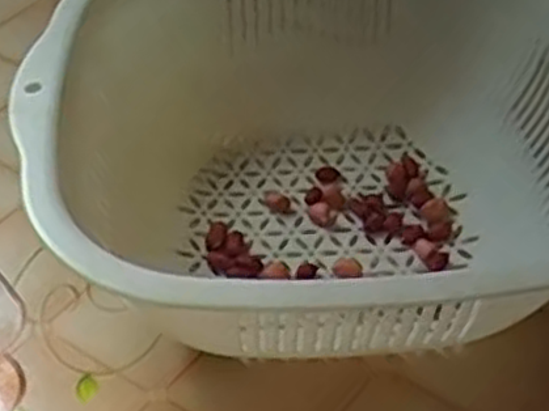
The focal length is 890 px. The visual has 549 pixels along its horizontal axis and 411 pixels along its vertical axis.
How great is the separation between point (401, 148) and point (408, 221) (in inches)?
2.31

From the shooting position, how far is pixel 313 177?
497 millimetres

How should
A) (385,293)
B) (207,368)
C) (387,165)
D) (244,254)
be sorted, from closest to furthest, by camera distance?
(385,293) < (207,368) < (244,254) < (387,165)

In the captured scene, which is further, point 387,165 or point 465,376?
point 387,165

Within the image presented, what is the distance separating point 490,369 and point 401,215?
102mm

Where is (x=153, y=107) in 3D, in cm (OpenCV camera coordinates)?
(-6.5, -5.2, 48.7)

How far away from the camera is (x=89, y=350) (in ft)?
1.370

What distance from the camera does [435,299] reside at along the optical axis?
1.014 ft

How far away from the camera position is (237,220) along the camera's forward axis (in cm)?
47.7

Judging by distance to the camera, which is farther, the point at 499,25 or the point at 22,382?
the point at 499,25

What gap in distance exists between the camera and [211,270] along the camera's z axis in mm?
450

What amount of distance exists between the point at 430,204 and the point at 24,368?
0.730 ft

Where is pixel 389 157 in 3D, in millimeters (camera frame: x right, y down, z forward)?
(66, -27, 510)

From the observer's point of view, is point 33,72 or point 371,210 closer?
point 33,72

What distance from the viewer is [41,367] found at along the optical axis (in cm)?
41.3

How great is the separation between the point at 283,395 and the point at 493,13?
21.8cm

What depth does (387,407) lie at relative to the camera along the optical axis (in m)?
0.399

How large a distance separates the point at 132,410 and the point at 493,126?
243mm

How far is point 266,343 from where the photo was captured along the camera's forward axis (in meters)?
0.358

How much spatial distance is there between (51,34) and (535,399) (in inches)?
10.91

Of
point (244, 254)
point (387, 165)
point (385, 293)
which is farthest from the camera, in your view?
point (387, 165)

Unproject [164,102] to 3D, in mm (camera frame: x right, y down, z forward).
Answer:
(-60, -56, 495)

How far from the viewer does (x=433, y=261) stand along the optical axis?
0.449m
